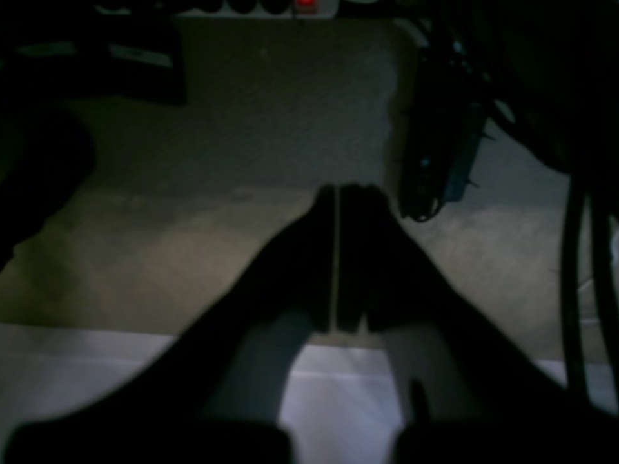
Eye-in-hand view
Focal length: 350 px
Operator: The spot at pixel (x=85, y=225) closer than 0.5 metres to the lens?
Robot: no
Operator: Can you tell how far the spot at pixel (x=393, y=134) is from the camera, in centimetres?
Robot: roughly 41.8 centimetres
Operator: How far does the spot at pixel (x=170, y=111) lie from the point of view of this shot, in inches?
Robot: roughly 17.8 inches
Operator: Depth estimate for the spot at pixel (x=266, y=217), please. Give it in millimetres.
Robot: roughly 528 millimetres
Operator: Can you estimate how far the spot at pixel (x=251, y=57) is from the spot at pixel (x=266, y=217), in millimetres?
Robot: roughly 216 millimetres
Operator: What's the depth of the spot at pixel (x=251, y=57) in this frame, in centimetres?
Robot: roughly 39.7 centimetres
